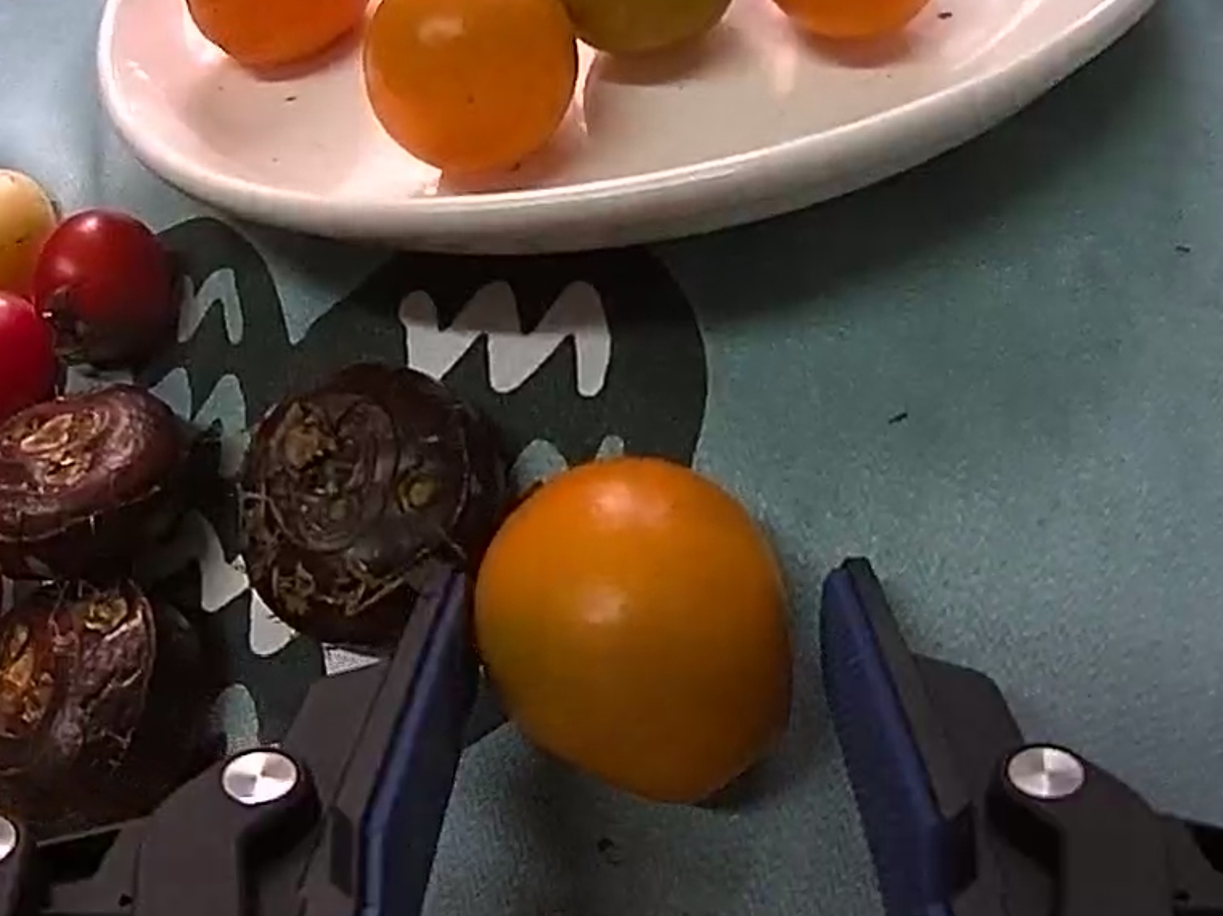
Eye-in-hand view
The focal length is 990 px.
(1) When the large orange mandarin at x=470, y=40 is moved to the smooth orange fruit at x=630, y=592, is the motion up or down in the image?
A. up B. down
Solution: B.
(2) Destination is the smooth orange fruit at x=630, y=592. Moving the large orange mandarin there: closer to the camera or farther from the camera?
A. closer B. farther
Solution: A.
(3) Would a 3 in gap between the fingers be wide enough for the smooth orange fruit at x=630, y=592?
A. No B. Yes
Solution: B.
